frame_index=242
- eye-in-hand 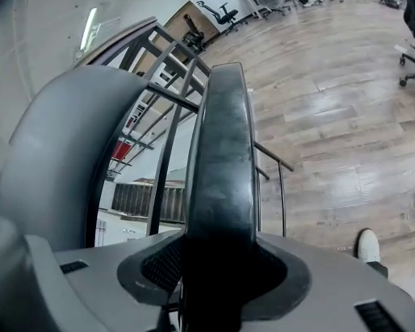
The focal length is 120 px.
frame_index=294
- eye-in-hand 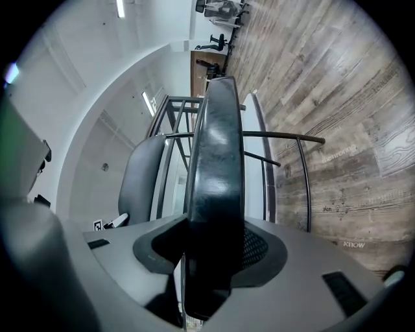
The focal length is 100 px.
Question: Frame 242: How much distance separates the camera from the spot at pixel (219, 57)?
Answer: 196.5 cm

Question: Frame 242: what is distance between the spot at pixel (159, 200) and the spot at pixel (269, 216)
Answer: 61.2 cm

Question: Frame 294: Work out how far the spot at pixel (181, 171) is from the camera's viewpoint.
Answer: 679.5 cm

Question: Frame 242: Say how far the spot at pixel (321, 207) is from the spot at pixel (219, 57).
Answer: 280.5 cm

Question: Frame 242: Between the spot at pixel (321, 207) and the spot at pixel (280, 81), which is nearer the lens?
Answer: The spot at pixel (321, 207)

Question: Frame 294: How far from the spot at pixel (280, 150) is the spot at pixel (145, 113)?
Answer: 515.0 cm

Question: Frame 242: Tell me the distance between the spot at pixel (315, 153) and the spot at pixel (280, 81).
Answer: 76.6 cm

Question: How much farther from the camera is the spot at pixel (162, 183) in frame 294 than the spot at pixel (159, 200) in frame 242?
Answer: 27.3 cm

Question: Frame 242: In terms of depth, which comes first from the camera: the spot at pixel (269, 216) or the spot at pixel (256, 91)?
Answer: The spot at pixel (269, 216)

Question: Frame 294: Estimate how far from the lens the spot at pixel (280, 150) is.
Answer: 58.8 cm

